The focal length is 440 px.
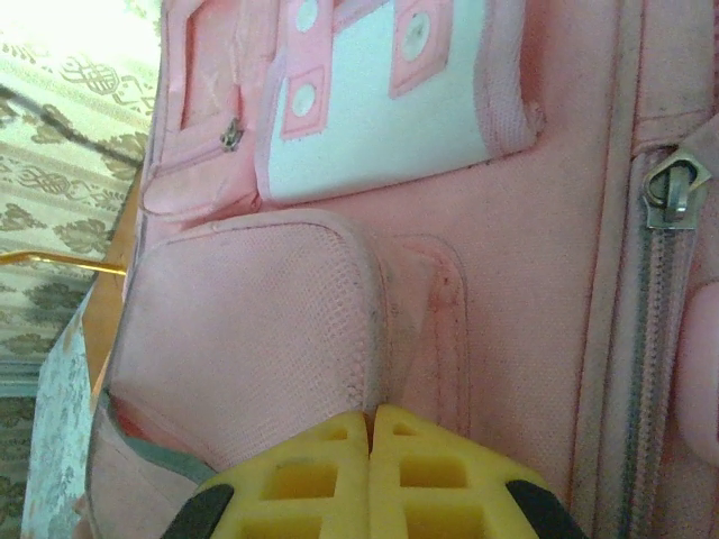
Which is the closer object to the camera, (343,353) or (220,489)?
(220,489)

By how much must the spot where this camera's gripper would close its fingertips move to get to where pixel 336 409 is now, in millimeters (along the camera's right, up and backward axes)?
(-7, 3, -10)

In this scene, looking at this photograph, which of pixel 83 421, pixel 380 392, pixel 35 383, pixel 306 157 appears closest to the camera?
pixel 380 392

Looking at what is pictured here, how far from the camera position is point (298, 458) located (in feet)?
0.24

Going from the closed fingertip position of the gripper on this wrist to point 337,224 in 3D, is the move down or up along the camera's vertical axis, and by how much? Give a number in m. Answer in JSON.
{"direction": "up", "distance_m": 0.048}

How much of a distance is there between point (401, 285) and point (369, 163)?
0.05 meters

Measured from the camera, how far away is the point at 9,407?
27.12 inches

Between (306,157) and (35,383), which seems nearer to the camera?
(306,157)

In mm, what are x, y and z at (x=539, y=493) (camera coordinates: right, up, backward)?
(25, -32, -61)

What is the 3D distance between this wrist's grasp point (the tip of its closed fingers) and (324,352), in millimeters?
25

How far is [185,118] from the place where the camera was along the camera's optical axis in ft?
0.85

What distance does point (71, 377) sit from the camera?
1.775ft

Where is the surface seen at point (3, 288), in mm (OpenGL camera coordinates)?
(-460, -24, -555)

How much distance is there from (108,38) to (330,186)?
0.32 metres

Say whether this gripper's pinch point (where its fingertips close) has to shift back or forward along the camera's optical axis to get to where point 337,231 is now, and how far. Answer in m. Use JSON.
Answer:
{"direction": "forward", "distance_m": 0.022}

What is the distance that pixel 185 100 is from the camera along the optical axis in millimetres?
262

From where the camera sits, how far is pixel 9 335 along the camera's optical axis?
639 millimetres

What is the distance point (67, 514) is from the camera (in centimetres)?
44.6

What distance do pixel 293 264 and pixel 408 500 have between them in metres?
0.08

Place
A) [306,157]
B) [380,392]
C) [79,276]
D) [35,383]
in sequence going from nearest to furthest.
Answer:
[380,392], [306,157], [79,276], [35,383]

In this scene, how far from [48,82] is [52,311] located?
37.6cm

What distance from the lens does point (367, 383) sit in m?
0.10

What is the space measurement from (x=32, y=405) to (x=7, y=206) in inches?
16.51

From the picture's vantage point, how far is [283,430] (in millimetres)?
116

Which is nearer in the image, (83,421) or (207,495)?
(207,495)

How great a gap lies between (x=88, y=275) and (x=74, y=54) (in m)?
0.32

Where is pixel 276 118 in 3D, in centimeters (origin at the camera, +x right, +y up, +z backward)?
(-3.4, 6.0, -17.5)
